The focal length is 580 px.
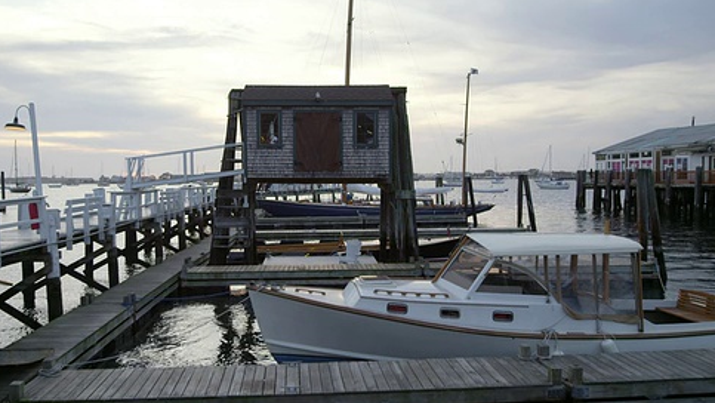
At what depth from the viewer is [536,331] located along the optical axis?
31.5 ft

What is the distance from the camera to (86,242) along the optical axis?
1468 cm

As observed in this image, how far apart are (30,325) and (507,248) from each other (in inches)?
367

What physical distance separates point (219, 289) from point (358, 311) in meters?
8.84

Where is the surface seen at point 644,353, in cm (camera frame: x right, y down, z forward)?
(447, 237, 939)

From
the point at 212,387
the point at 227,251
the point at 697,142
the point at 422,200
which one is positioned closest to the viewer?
the point at 212,387

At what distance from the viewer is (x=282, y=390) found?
7559mm

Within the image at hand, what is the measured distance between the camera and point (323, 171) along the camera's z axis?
17.4 m

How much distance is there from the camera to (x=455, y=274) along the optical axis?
10.5m

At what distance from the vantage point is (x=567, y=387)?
7961 millimetres

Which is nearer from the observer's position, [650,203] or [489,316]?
[489,316]

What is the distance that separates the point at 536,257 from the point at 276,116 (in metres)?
9.80

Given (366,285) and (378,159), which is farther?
(378,159)

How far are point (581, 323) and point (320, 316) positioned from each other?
4.22m

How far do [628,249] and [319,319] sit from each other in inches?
202

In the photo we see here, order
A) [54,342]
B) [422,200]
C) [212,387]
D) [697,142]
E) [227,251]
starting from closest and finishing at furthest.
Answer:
[212,387] < [54,342] < [227,251] < [422,200] < [697,142]

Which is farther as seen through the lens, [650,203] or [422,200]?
[422,200]

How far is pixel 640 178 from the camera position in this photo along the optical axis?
17586 millimetres

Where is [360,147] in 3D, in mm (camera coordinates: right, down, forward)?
(75, -1629, 17496)

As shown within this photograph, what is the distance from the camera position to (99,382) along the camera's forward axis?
25.4 feet

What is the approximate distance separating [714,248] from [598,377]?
1045 inches

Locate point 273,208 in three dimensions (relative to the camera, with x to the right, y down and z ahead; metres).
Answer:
(-5.35, 0.41, 36.57)

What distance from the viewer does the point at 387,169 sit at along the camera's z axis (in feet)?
57.9
